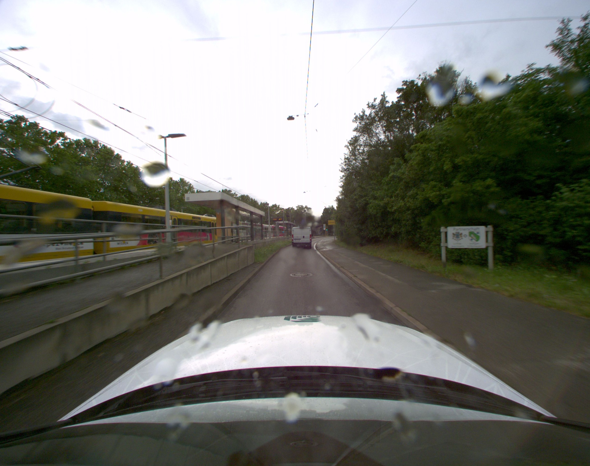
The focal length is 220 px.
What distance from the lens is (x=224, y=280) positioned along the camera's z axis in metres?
6.62

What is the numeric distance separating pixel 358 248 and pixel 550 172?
1089cm

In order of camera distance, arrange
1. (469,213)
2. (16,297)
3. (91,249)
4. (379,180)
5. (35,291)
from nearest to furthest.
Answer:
(16,297) < (35,291) < (469,213) < (91,249) < (379,180)

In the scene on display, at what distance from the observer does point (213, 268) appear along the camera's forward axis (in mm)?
6182

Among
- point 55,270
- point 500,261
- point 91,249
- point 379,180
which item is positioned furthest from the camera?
point 379,180

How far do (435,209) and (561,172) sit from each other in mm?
3419

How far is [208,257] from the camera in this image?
6671 mm

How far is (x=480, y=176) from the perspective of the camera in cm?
747

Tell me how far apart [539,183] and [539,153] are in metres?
0.94

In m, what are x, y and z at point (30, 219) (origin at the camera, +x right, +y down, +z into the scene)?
(-4.48, -0.21, 3.68)

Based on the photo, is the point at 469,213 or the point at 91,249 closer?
the point at 469,213

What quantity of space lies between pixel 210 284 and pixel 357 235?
50.5ft

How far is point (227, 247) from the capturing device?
9.29m

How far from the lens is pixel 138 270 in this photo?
5065 mm

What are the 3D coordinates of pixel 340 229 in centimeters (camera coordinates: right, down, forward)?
(502, -20, 2661)

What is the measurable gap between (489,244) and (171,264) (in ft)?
31.4

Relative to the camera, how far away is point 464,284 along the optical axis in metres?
5.41

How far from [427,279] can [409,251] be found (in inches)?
263

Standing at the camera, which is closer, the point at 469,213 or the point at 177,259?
the point at 177,259

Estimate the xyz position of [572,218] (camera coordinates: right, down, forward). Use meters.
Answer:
(6.83, -0.33, 5.52)

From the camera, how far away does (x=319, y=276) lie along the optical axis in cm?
781

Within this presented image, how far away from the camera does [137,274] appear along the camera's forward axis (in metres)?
4.57

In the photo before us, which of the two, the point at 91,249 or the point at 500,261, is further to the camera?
the point at 91,249
